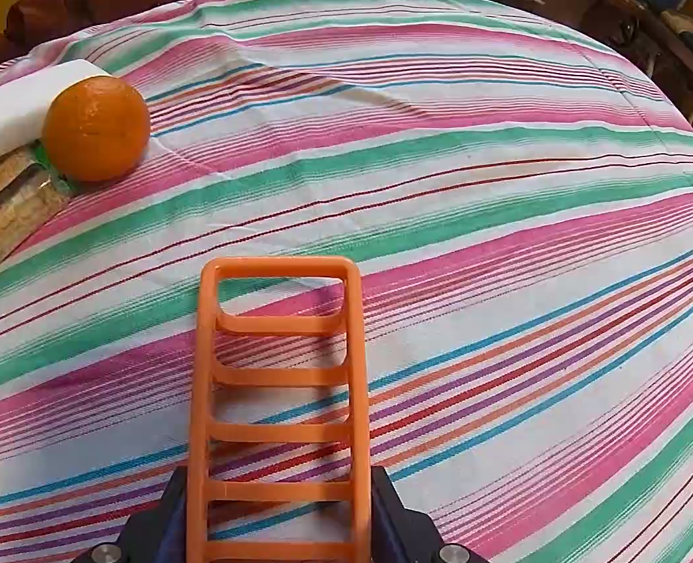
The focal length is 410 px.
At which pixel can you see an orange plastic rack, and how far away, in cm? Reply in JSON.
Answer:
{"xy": [280, 488], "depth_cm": 10.4}

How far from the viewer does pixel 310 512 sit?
0.359ft

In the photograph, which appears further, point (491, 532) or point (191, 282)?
point (191, 282)

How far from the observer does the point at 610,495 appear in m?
0.13

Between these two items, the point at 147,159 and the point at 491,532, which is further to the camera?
the point at 147,159

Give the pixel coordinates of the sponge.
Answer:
(8, 113)

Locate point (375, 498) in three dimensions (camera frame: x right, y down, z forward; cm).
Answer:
(0.9, 5.5, 9.5)

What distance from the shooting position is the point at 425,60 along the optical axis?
0.24 meters

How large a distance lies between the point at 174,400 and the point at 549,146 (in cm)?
24.1

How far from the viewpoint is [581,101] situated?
0.26 m

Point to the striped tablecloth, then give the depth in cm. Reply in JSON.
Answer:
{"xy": [512, 236], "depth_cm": 17.8}

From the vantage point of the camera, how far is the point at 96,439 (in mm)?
115

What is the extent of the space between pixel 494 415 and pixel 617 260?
120 mm

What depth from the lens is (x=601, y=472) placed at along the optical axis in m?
0.13

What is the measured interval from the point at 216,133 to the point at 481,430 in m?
0.18

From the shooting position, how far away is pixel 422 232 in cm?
17.1

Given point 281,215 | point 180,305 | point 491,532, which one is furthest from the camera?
point 281,215

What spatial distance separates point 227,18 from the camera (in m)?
0.24

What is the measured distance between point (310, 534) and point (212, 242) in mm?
114

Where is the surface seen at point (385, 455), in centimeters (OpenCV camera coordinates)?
(1.4, 5.6, 12.6)
